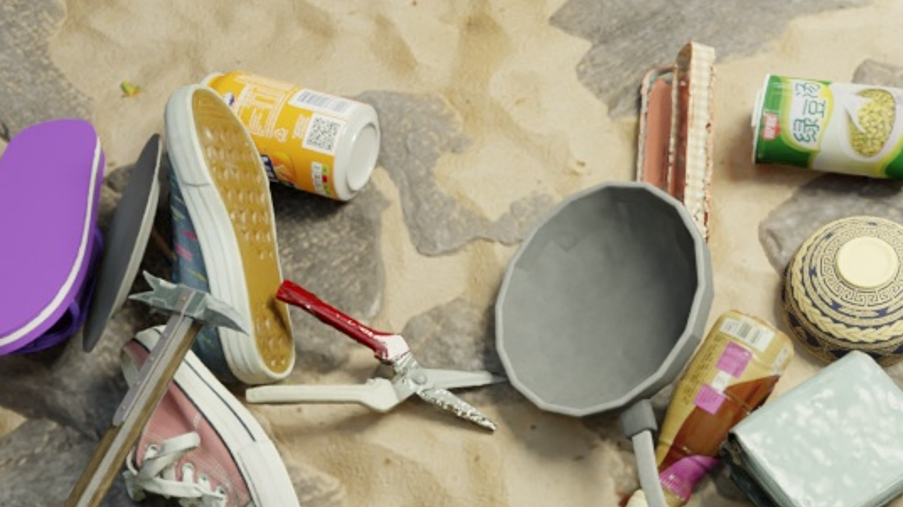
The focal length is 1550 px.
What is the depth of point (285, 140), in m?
1.206
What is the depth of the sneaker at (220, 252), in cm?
119.7
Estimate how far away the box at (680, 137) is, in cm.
117.9
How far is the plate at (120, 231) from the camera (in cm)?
119.7
